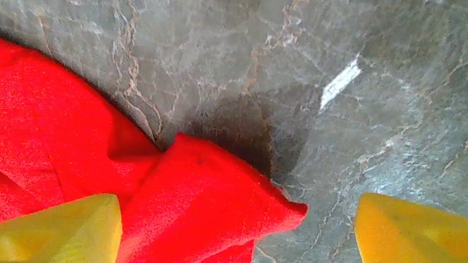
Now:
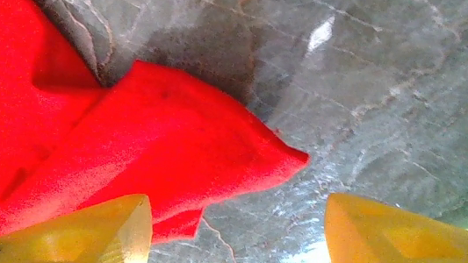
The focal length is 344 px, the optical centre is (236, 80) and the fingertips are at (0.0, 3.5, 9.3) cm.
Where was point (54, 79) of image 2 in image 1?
[123, 150]
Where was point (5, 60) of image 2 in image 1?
[89, 138]
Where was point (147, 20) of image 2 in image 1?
[181, 103]
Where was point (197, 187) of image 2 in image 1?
[233, 229]
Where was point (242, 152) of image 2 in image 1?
[259, 204]
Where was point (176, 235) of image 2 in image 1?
[235, 262]
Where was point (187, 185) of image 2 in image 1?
[223, 229]
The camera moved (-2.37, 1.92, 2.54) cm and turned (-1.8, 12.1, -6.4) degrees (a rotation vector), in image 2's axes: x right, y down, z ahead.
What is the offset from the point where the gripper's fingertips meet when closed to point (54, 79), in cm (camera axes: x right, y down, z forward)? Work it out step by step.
In image 1: (123, 150)
Lens distortion: small
Corrected for the turn = (123, 150) rotated by (1.8, -12.1, 6.4) degrees = (29, 127)
Parallax in y = 127 - 79 = 48 px
Pixels from centre = 127 - 80 = 47 px
Depth = (focal length * move down - pixels from centre * move ahead) / parallax = (344 * 1.92 - 47 * 2.54) / 48 = (660.48 - 119.38) / 48 = 541.1 / 48 = 11.3 cm
Right of the camera = (x - centre x) * depth / focal length = (54 - 236) * 11.3 / 344 = -6.0 cm
Down from the camera = (y - centre y) * depth / focal length = (79 - 80) * 11.3 / 344 = 0.0 cm
From the fingertips = (right, down, depth) - fingertips = (-6.0, 0.0, 11.3) - (0.0, 3.5, 9.3) = (-6.0, -3.5, 2.0) cm
Between the fingers? no
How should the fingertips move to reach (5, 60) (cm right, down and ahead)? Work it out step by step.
In image 1: (89, 138)
Lens distortion: small
Corrected for the turn = (89, 138) rotated by (1.8, -12.1, 6.4) degrees = (-12, 110)
Parallax in y = 110 - 60 = 50 px
Pixels from centre = 110 - 80 = 30 px
Depth = (focal length * move down - pixels from centre * move ahead) / parallax = (344 * 1.92 - 30 * 2.54) / 50 = (660.48 - 76.2) / 50 = 584.28 / 50 = 11.7 cm
Right of the camera = (x - centre x) * depth / focal length = (5 - 236) * 11.7 / 344 = -7.9 cm
Down from the camera = (y - centre y) * depth / focal length = (60 - 80) * 11.7 / 344 = -0.7 cm
From the fingertips = (right, down, depth) - fingertips = (-7.9, -0.7, 11.7) - (0.0, 3.5, 9.3) = (-7.9, -4.2, 2.4) cm
Between the fingers? no
